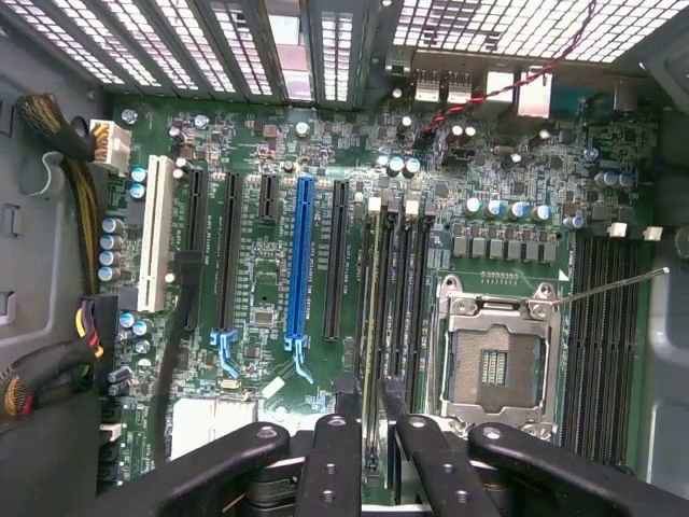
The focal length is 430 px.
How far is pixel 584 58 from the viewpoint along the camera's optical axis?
21.0 cm

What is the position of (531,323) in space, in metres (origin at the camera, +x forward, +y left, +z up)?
(0.243, -0.108, -0.035)

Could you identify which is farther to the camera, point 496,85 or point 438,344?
point 438,344

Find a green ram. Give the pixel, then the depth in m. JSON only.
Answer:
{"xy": [371, 357], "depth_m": 0.244}

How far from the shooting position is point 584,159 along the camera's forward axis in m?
0.251

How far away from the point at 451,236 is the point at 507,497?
170mm

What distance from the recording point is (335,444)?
3.82 inches

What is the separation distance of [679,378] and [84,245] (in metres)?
0.335

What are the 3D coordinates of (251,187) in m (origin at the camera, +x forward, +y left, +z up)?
(0.246, 0.053, 0.044)

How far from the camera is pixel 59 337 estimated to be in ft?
0.732

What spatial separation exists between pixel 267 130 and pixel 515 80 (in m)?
0.138

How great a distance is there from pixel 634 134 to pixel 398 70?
15.1 centimetres

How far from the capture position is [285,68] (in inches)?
7.99

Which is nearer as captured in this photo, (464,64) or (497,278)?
(464,64)

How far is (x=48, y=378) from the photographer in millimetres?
179

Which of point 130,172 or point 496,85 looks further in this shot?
point 130,172

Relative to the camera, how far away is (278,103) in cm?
24.6

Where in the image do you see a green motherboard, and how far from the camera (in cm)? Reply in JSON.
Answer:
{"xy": [259, 282], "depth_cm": 24.6}

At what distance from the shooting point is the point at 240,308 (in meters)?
0.246
